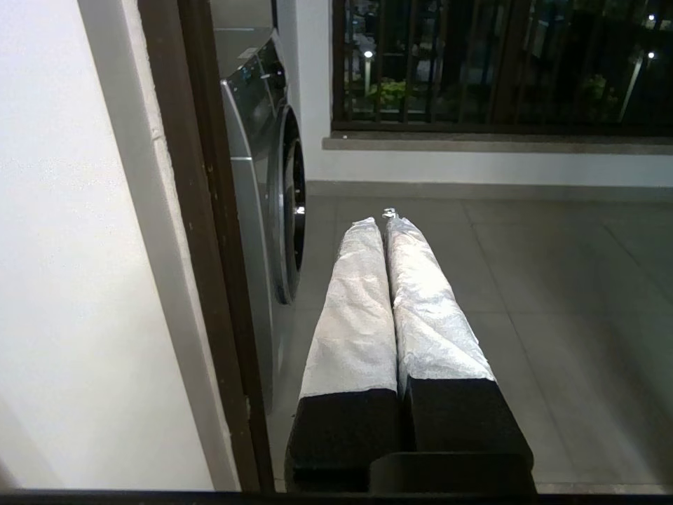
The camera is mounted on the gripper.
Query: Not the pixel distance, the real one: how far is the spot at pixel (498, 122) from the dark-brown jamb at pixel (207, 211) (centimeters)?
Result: 176.4 centimeters
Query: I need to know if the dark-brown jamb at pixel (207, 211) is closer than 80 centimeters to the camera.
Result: yes
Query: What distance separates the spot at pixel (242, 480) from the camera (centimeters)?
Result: 73.4 centimeters
